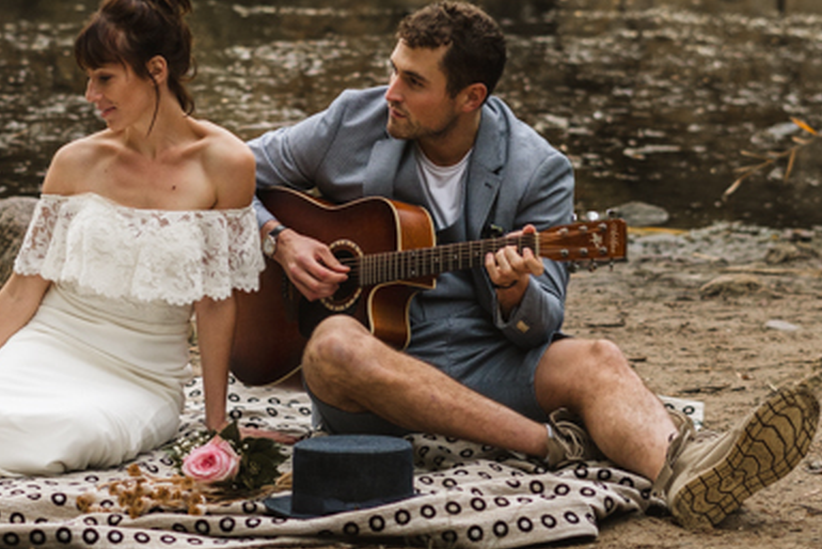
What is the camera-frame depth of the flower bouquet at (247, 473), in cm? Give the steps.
Edge pixels: (188, 478), (270, 431)
Actual size across the line of sight ~ 25.4 cm
Apparent size = sqrt((270 - 188)**2 + (478 - 431)**2) = 95 px
Focal length ~ 1890 px
Distance from the camera = focal length * actual size / apparent size = 1890 * 25.4 / 95 = 505.3 cm
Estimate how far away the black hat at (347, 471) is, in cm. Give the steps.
Edge pixels: (263, 500), (413, 490)
Actual size across the line of sight ~ 37.9 cm
Apparent size = sqrt((413 - 263)**2 + (500 - 490)**2) = 150 px
Distance from the camera = focal length * actual size / apparent size = 1890 * 37.9 / 150 = 477.5 cm
